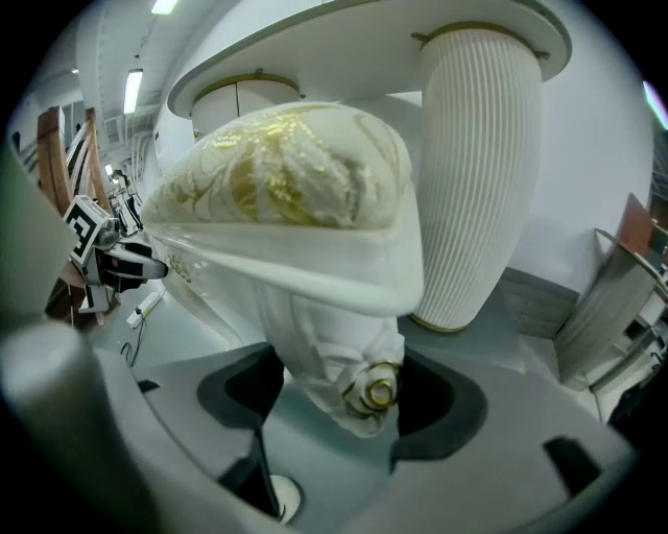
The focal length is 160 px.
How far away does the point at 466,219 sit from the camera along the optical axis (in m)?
0.258

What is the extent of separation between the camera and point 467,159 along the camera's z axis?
0.672 ft

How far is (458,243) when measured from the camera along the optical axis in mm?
290

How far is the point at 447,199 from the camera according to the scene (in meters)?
0.272

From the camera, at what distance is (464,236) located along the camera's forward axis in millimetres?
274

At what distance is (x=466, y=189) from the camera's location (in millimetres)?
232

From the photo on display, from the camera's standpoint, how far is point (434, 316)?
1.324 feet

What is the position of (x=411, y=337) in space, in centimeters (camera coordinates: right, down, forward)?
(21.3, 20.5, 40.6)

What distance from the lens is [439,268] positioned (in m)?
0.347

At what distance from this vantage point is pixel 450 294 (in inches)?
13.87
